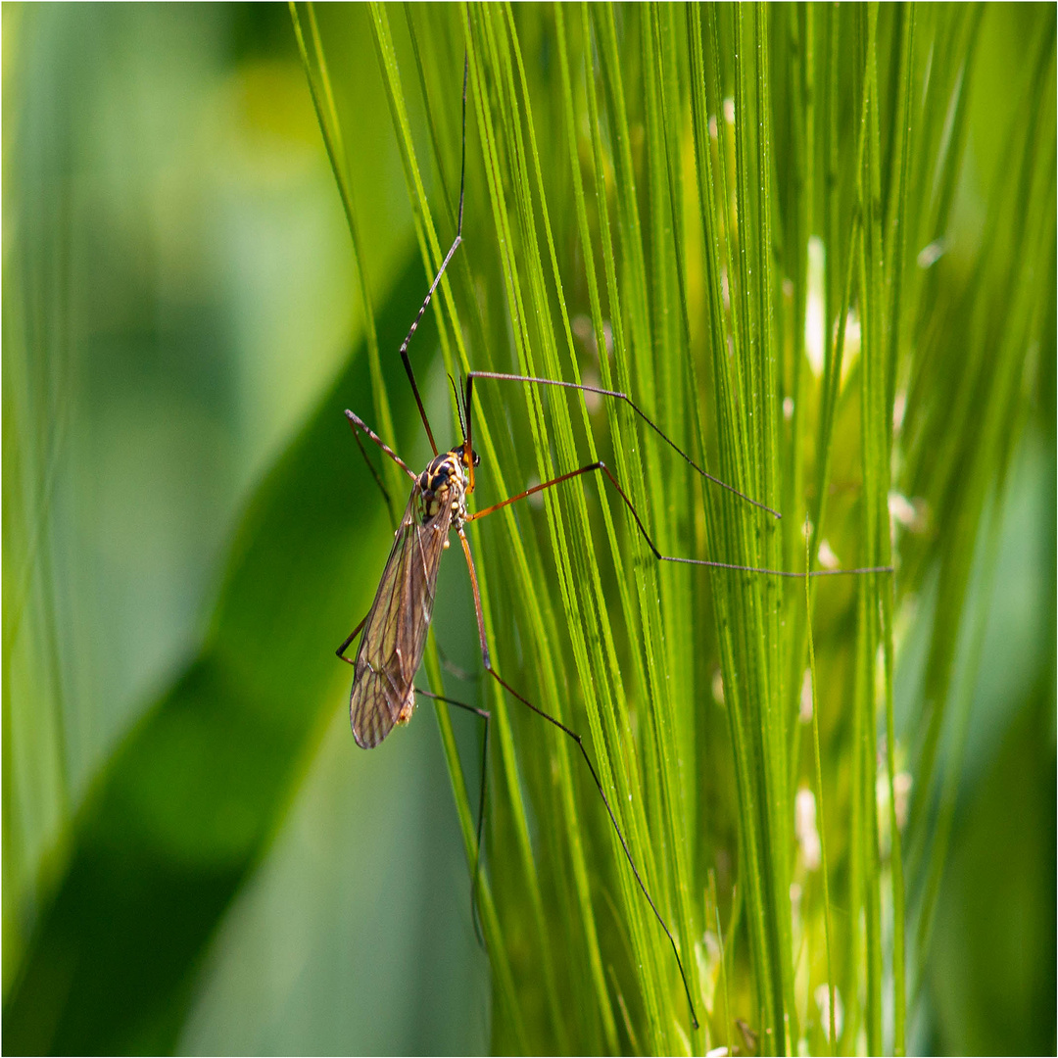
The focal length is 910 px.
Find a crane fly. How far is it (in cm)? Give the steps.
Position in the image: (425, 548)
Endpoints: (462, 96), (692, 1022)
Span in pixels = √((692 - 462)² + (1022 - 96)²) = 954 px
Physical span ≈ 5.0 cm
Distance = focal length · physical span / span in pixels = 910 · 5.0 / 954 = 4.8 cm
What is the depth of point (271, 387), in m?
0.053
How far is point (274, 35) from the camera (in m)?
0.051
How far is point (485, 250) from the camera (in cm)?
4.1
